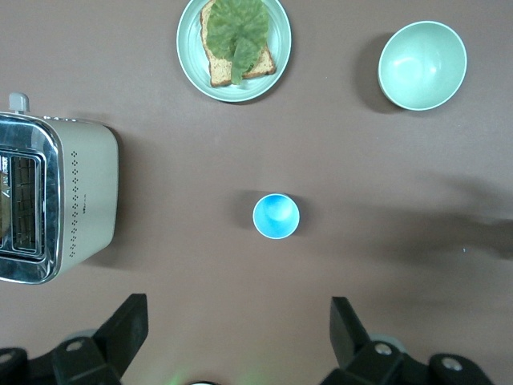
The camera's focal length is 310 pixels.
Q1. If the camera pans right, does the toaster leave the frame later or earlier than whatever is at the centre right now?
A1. Earlier

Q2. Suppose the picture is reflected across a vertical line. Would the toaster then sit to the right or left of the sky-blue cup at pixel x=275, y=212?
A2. Right

